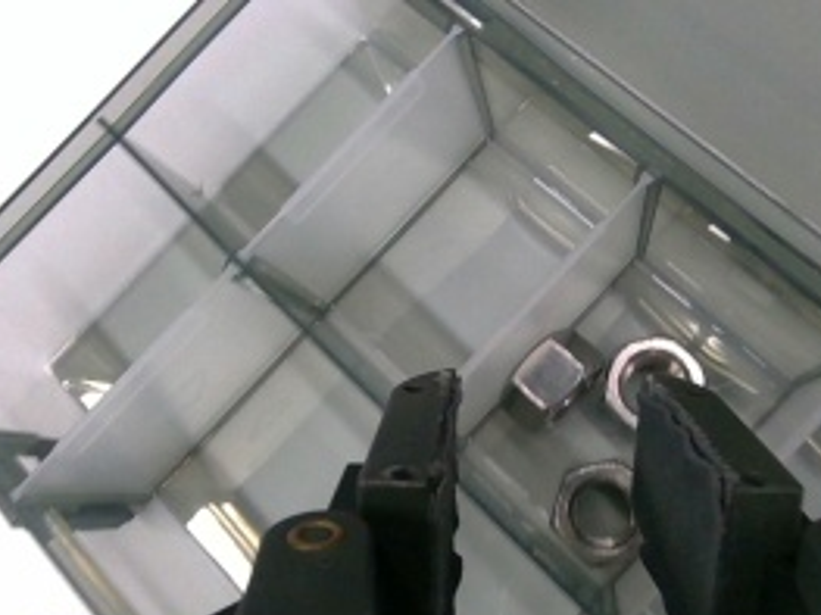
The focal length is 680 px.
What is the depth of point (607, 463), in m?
0.148
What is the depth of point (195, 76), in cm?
18.9
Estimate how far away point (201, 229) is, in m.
0.176
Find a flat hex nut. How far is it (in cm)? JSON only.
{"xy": [597, 510], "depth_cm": 15.2}
